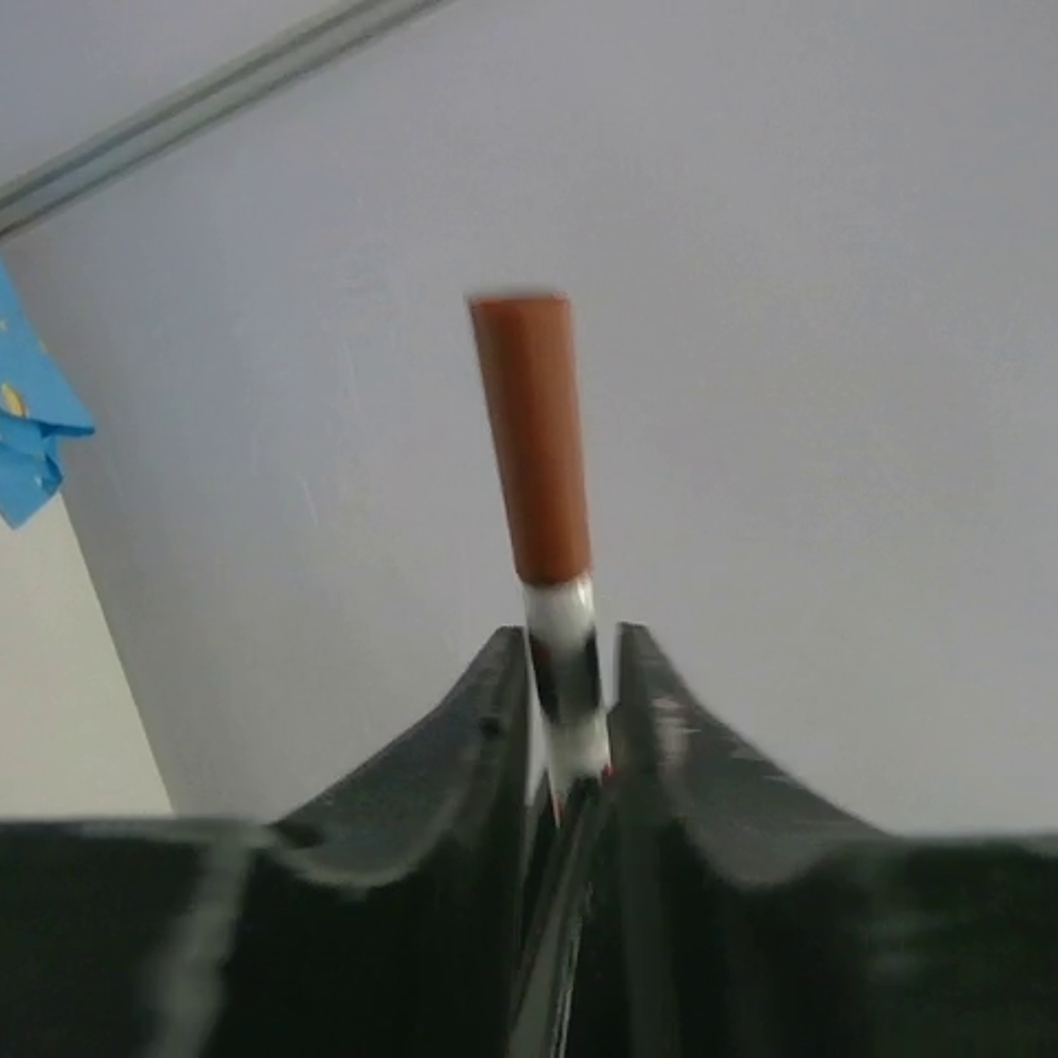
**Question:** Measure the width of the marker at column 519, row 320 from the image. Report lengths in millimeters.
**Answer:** 10 millimeters

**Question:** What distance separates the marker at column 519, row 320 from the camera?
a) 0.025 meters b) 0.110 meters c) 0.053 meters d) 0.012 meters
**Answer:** b

